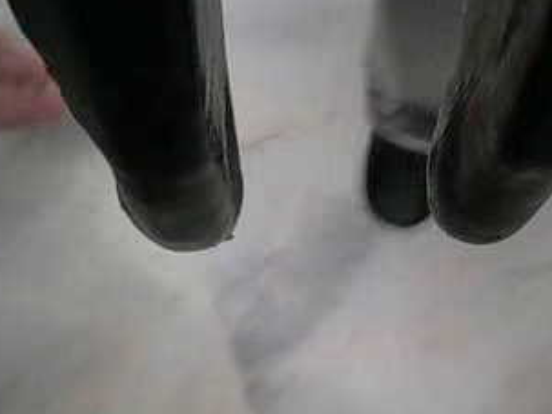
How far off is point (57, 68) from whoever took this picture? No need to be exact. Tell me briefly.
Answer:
7 centimetres.
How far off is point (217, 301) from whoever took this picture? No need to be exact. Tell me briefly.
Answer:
61 centimetres.
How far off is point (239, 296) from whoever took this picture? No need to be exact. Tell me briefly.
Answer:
61 centimetres.
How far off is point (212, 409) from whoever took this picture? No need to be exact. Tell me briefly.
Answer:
59 centimetres.
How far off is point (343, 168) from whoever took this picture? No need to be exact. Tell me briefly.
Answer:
60 centimetres.
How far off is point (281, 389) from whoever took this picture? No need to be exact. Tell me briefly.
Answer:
59 centimetres.
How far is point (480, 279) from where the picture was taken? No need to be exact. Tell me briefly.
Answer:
Somewhere near 58 centimetres.
